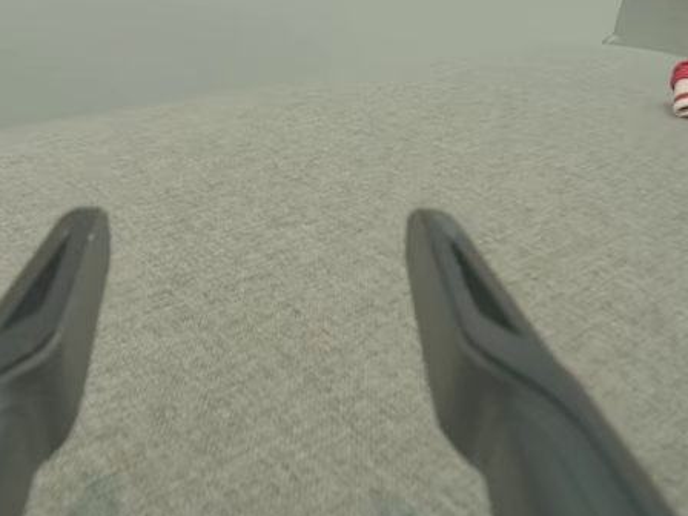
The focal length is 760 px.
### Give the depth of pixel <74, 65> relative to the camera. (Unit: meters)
0.601 meters

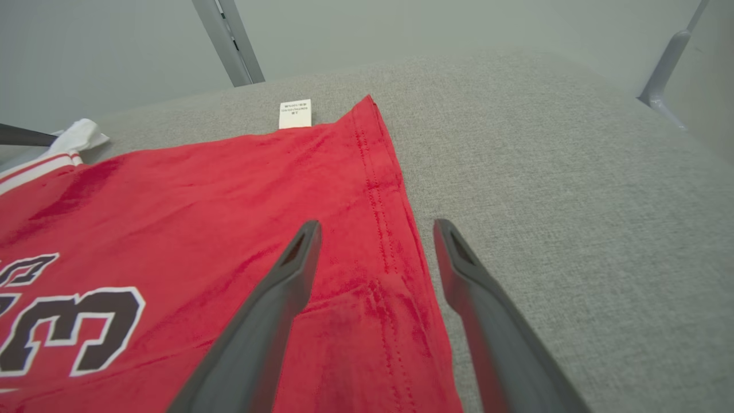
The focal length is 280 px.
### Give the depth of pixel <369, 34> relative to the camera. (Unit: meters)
0.592 meters

